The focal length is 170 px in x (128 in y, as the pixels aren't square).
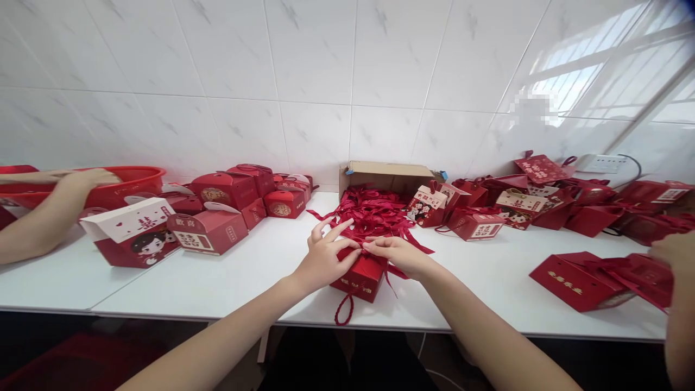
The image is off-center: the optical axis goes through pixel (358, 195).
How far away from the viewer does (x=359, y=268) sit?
278mm

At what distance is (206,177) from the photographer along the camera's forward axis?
1.326 ft

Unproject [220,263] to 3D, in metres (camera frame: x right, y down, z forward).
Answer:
(-0.301, 0.195, 0.374)

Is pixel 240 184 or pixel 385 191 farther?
pixel 385 191

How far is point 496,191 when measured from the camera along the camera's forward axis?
74.7cm

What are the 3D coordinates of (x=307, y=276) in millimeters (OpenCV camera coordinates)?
(-71, 147, 236)

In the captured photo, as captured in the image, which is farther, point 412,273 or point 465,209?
point 465,209

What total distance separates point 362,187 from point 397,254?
20.37 inches

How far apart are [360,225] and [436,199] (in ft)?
0.844

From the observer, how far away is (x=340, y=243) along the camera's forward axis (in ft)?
0.908

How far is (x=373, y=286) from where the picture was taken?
27.1cm

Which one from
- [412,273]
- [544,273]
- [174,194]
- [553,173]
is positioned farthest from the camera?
[553,173]

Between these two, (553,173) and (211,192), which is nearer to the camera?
(211,192)

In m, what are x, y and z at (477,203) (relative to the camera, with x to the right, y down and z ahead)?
(0.385, 0.032, 0.555)

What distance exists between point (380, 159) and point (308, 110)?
0.350 metres

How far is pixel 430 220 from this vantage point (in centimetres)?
53.7

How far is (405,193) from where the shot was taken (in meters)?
0.764

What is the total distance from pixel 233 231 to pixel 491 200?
0.973 m

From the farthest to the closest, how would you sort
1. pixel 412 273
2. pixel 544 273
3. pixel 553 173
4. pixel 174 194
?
pixel 553 173 > pixel 174 194 > pixel 544 273 > pixel 412 273

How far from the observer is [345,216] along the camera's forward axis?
21.55 inches

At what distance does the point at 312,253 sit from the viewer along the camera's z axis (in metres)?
0.269

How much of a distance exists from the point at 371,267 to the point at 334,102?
2.208 ft

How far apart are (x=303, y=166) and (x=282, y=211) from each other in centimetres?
30.5
